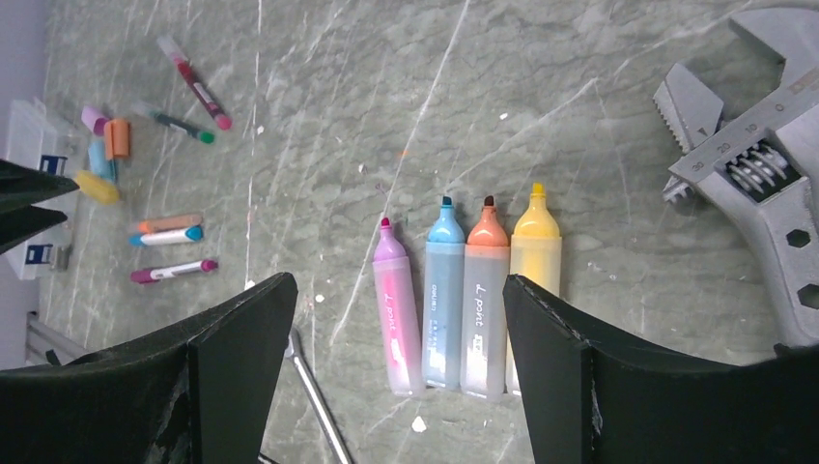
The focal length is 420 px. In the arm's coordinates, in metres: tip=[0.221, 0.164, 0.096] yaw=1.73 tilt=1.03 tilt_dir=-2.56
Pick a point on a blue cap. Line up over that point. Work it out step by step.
Blue cap: pixel (194, 232)
Where the gripper would land: (489, 271)
Gap right in the picture ≈ -0.282 m
Gap up in the picture ≈ 0.023 m
Picture right, in the arm's axes = (cos(yaw), sin(yaw)) = (cos(1.73), sin(1.73)) = (-0.159, 0.987)
Picture up, in the arm's axes = (-sin(yaw), cos(yaw)) = (-0.987, -0.159)
Move = gap right × picture right + gap up × picture up = -0.282 × (-0.159, 0.987) + 0.023 × (-0.987, -0.159) = (0.022, -0.282) m
New position = tip + move = (0.221, 0.164) + (0.022, -0.282) = (0.243, -0.118) m
Length of the move = √(0.022² + (-0.282)²) = 0.283 m
Lined up to begin with (within 0.02 m)? 0.283 ≥ 0.02, so no
